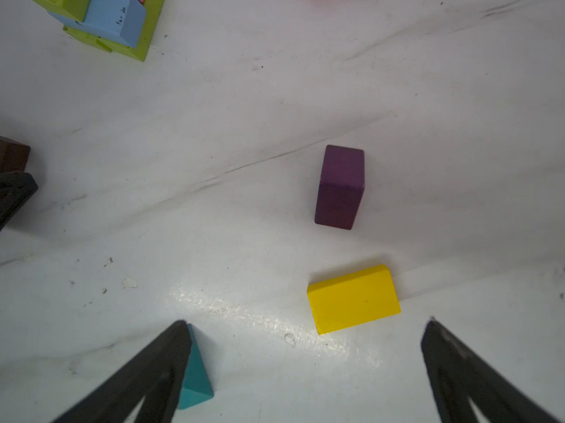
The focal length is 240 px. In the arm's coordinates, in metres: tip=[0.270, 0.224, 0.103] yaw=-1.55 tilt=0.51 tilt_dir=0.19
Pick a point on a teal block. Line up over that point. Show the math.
Teal block: at (197, 391)
Where the gripper would land: (313, 271)
Gap right in the image ≈ -0.084 m
Gap up in the image ≈ -0.079 m
Image right, in the arm's axes = (cos(yaw), sin(yaw)) = (cos(-1.55), sin(-1.55)) = (0.021, -1.000)
Image up, in the arm's axes = (-sin(yaw), cos(yaw)) = (1.000, 0.021)
Move = gap right × image right + gap up × image up = -0.084 × (0.021, -1.000) + (-0.079) × (1.000, 0.021) = (-0.081, 0.082) m
Goal = tip + move = (0.270, 0.224) + (-0.081, 0.082) = (0.189, 0.306) m
Distance to move = √((-0.081)² + 0.082²) = 0.115 m
Lined up before the move (within 0.02 m)? 0.115 ≥ 0.02, so no
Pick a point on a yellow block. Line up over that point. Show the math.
Yellow block: at (354, 299)
Where the gripper would land: (313, 271)
Gap right in the image ≈ 0.031 m
Gap up in the image ≈ -0.015 m
Image right, in the arm's axes = (cos(yaw), sin(yaw)) = (cos(-1.55), sin(-1.55)) = (0.021, -1.000)
Image up, in the arm's axes = (-sin(yaw), cos(yaw)) = (1.000, 0.021)
Move = gap right × image right + gap up × image up = 0.031 × (0.021, -1.000) + (-0.015) × (1.000, 0.021) = (-0.014, -0.031) m
Goal = tip + move = (0.270, 0.224) + (-0.014, -0.031) = (0.256, 0.193) m
Distance to move = √((-0.014)² + (-0.031)²) = 0.034 m
Lined up before the move (within 0.02 m)? 0.034 ≥ 0.02, so no
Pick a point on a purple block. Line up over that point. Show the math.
Purple block: at (342, 177)
Where the gripper would land: (313, 271)
Gap right in the image ≈ 0.021 m
Gap up in the image ≈ 0.065 m
Image right, in the arm's axes = (cos(yaw), sin(yaw)) = (cos(-1.55), sin(-1.55)) = (0.021, -1.000)
Image up, in the arm's axes = (-sin(yaw), cos(yaw)) = (1.000, 0.021)
Move = gap right × image right + gap up × image up = 0.021 × (0.021, -1.000) + 0.065 × (1.000, 0.021) = (0.065, -0.020) m
Goal = tip + move = (0.270, 0.224) + (0.065, -0.020) = (0.335, 0.204) m
Distance to move = √(0.065² + (-0.020)²) = 0.068 m
Lined up before the move (within 0.02 m)? 0.068 ≥ 0.02, so no
